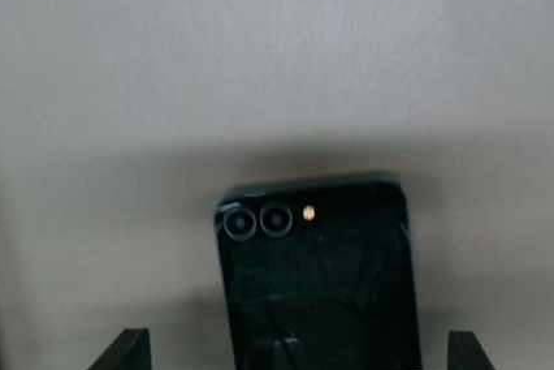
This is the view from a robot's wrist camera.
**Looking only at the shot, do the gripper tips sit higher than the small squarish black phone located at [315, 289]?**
No

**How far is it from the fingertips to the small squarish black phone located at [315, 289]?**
Approx. 0.022 m

